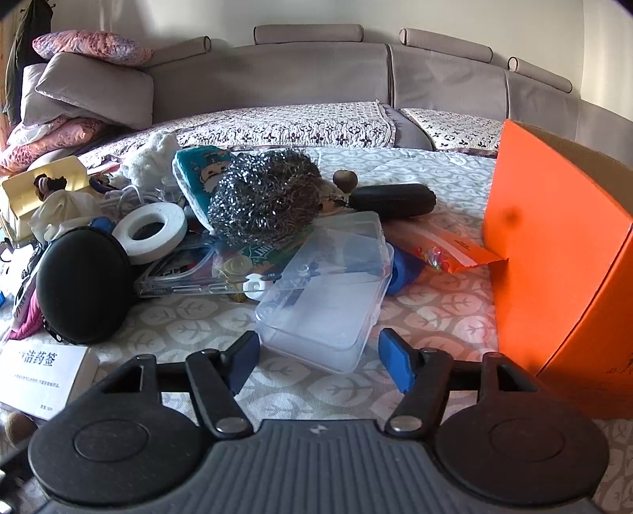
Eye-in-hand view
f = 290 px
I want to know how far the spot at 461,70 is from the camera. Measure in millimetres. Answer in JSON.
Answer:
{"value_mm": 1220}
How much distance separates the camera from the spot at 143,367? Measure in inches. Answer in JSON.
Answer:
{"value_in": 3.0}
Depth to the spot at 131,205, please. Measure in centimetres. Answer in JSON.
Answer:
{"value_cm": 21.5}
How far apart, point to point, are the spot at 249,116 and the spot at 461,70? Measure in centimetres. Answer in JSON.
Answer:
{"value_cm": 118.9}
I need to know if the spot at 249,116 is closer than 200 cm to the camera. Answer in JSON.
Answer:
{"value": true}
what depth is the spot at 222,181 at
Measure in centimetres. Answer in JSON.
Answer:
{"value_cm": 16.7}
